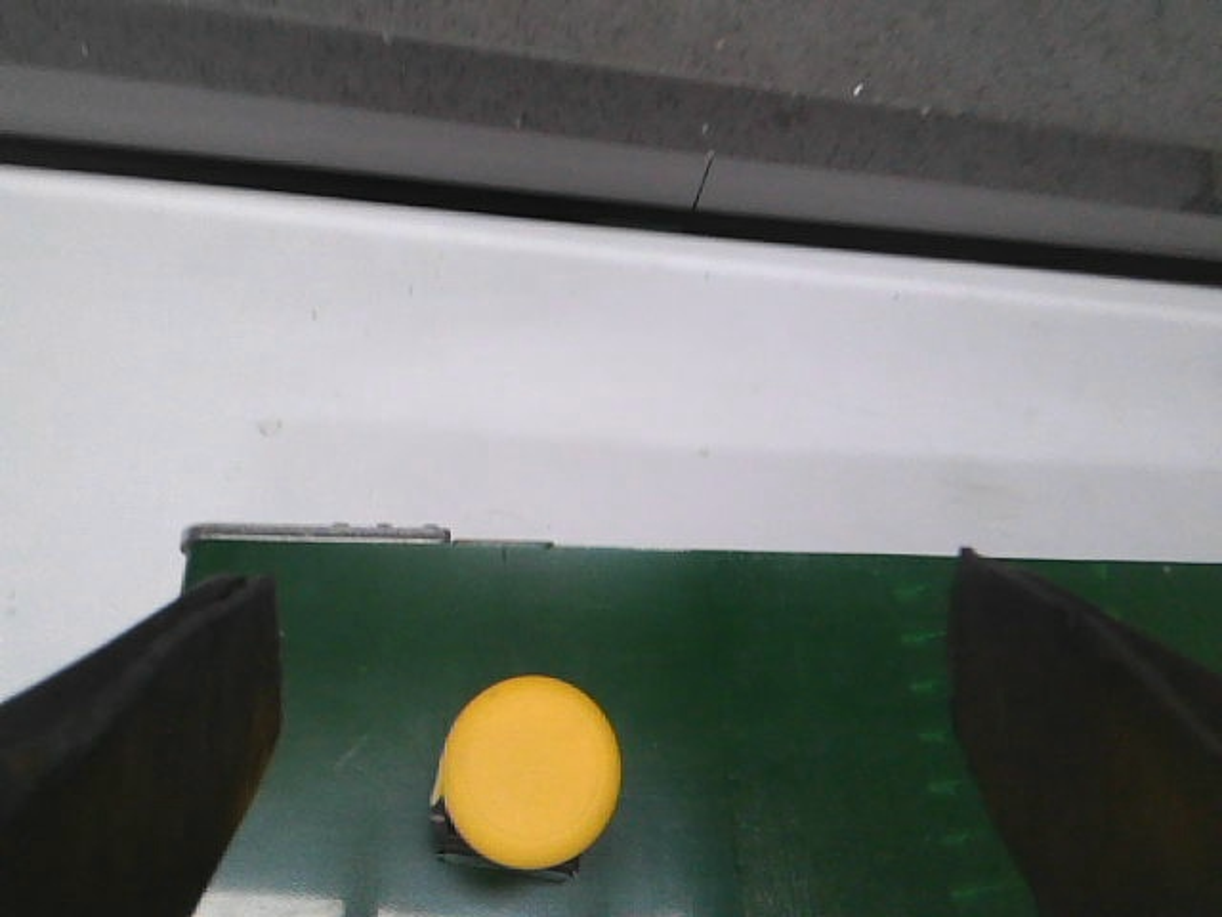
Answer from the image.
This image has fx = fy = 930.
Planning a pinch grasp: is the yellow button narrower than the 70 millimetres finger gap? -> Yes.
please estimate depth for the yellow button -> 200 millimetres, roughly.
